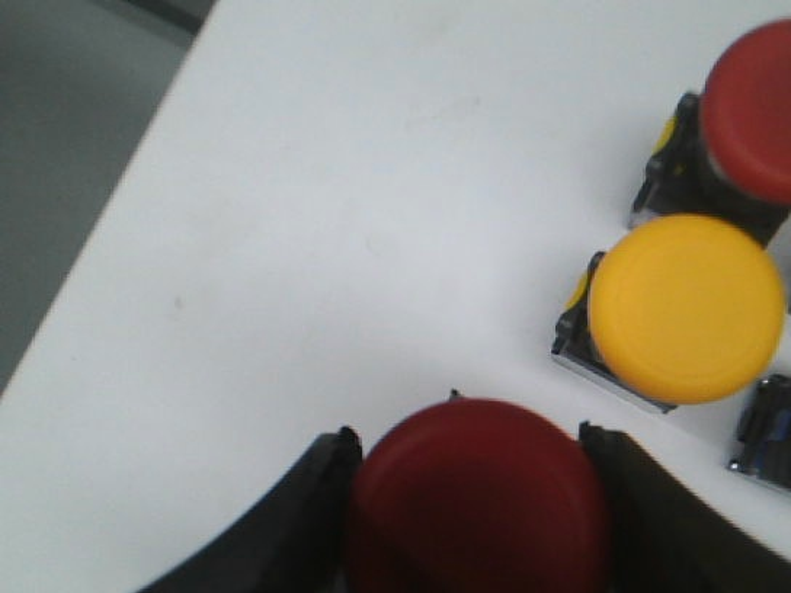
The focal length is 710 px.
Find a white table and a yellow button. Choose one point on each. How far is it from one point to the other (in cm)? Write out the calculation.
White table: at (335, 218), depth ≈ 22.6 cm
Yellow button: at (687, 308), depth ≈ 14.2 cm
Difference across the image ≈ 9.0 cm
Depth difference = 22.6 - 14.2 = 8.4 cm
Distance = √(difference across the image² + depth difference²) = √(9.0² + 8.4²) = 12.3 cm
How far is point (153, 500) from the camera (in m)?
0.216
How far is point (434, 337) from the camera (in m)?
0.220
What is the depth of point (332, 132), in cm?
22.9
